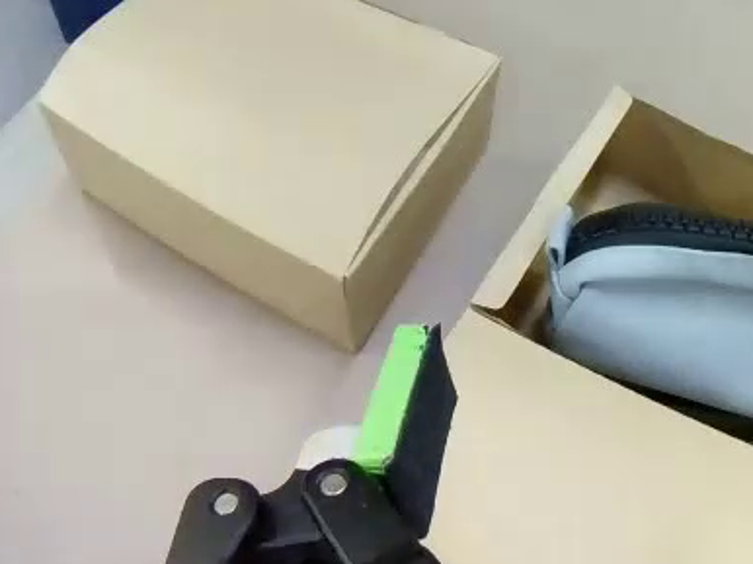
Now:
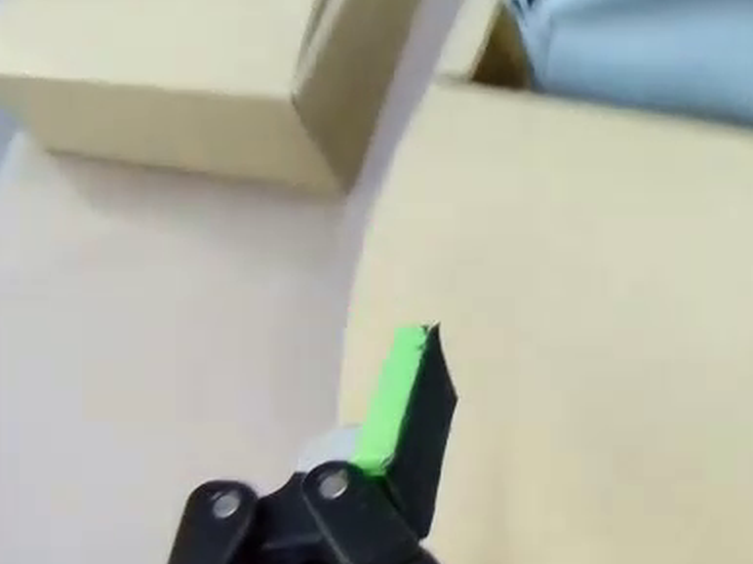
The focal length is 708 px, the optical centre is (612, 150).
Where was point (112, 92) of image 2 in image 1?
[174, 198]
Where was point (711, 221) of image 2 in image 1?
[665, 496]
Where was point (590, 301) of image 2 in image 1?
[554, 535]
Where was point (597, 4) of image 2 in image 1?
[623, 282]
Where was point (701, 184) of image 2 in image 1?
[665, 463]
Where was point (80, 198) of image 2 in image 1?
[103, 251]
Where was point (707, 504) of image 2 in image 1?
out of view
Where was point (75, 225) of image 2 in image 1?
[92, 275]
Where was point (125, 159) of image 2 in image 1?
[158, 238]
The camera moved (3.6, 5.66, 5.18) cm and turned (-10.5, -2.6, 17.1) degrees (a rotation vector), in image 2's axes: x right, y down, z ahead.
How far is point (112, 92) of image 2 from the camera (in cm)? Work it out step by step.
Match in image 1: (174, 198)
Lens distortion: too large to triangulate
Depth ≈ 27.7 cm
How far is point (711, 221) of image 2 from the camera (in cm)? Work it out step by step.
Match in image 1: (665, 496)
Lens distortion: too large to triangulate
Depth ≈ 24.9 cm
